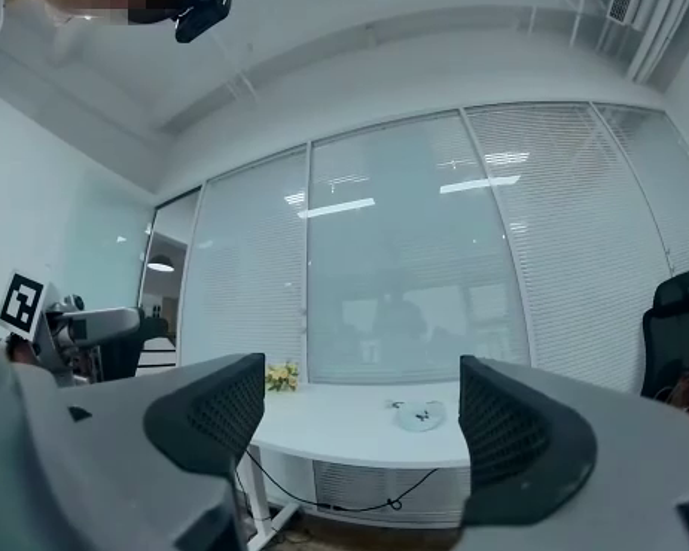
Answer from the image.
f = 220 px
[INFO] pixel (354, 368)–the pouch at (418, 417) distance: 0.562 m
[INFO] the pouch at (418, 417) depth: 0.539 m
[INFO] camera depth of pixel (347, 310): 1.142 m
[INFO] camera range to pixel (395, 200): 1.167 m
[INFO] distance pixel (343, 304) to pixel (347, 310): 0.039 m
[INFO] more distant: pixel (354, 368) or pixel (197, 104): pixel (197, 104)
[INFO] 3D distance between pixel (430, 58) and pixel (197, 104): 2.572 m
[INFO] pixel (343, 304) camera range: 1.155 m
